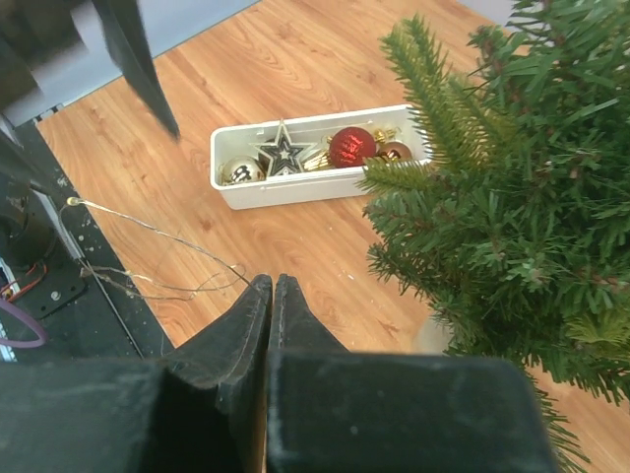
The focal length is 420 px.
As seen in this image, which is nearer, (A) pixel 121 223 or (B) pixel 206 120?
(A) pixel 121 223

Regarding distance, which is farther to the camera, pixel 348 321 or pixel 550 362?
pixel 348 321

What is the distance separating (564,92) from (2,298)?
0.61 metres

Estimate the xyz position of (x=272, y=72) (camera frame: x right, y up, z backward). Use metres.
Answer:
(-0.071, 0.268, -0.684)

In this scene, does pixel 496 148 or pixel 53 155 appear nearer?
pixel 496 148

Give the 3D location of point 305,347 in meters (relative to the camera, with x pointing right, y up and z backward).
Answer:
(-0.002, -0.022, -0.083)

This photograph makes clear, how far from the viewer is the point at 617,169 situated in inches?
5.83

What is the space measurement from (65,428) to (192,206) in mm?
558

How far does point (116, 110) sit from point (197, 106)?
13.3 centimetres

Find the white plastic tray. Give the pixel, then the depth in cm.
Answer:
(306, 189), 53.2 cm

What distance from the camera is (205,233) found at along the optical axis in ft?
1.78

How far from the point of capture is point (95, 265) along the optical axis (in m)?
0.53

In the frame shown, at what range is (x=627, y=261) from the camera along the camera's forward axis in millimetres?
156

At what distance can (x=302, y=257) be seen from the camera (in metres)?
0.52

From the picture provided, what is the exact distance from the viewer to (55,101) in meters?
0.71

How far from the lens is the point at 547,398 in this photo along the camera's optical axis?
42.7cm

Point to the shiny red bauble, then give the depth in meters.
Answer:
(352, 146), 0.510 meters

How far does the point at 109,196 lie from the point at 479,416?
626 mm

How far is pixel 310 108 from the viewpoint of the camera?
2.109 ft
